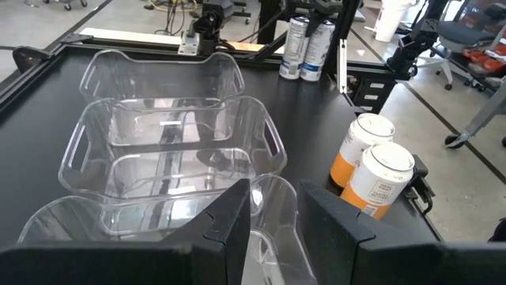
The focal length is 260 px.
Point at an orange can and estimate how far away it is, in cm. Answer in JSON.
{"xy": [371, 130], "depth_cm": 36.2}
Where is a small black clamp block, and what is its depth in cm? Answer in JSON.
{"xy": [28, 55], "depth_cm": 58.3}
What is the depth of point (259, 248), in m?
0.341
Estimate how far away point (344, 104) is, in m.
0.644
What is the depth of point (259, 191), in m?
0.315
